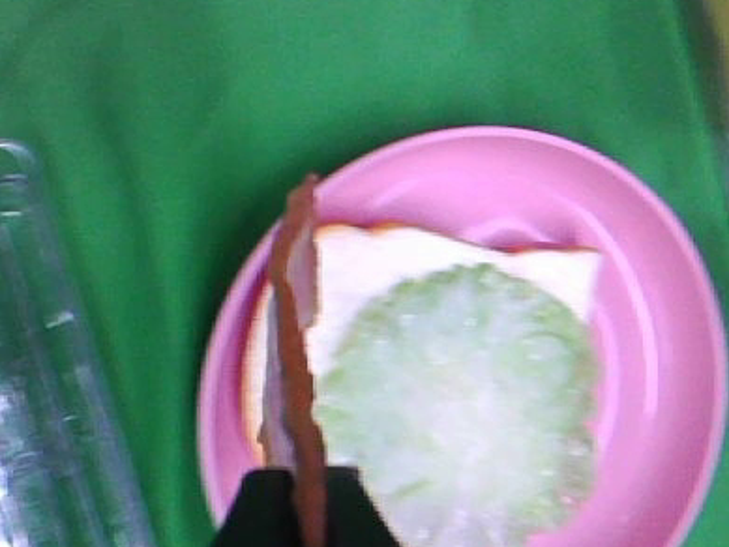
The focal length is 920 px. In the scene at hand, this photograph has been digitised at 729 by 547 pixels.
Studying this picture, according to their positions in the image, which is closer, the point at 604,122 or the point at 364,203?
the point at 364,203

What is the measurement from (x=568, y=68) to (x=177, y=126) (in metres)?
0.163

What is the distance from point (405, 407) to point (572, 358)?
0.069m

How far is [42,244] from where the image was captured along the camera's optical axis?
0.323 metres

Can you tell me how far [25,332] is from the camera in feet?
1.057

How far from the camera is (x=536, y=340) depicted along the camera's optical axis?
0.355 metres

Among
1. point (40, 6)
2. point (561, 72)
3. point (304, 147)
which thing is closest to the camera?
point (40, 6)

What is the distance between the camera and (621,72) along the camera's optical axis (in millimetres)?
396

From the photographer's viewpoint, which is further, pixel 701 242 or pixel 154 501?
pixel 701 242

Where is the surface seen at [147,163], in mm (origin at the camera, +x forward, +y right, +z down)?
(334, -79, -40)

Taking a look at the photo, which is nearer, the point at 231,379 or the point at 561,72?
the point at 231,379

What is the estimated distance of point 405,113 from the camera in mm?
366

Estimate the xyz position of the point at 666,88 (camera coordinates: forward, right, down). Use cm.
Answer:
(40.3, 12.6, -7.7)

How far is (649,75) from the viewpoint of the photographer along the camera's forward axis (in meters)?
0.400

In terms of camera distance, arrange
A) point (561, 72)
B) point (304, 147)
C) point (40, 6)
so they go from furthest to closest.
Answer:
point (561, 72) > point (304, 147) > point (40, 6)

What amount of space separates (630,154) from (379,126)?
0.364 feet

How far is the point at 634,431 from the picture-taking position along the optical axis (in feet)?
1.282

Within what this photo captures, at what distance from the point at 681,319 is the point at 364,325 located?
0.442ft

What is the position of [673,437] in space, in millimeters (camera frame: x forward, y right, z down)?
(385, 124, 66)

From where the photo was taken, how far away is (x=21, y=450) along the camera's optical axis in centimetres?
32.3

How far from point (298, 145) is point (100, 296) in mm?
94

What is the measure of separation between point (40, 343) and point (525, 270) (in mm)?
182

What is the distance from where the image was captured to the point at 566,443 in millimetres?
360
